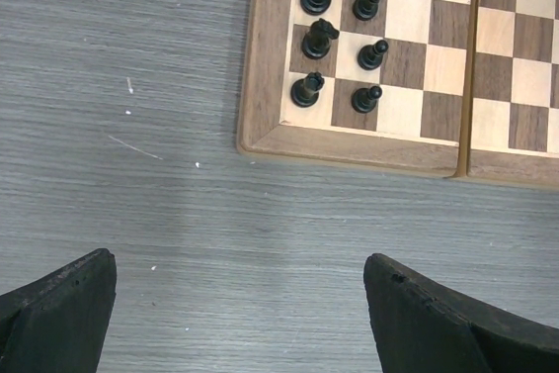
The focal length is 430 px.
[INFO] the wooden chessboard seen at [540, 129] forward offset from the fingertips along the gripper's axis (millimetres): 143
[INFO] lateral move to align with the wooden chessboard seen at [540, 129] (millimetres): right 202
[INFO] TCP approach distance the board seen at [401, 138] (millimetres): 129
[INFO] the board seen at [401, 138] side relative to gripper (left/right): right
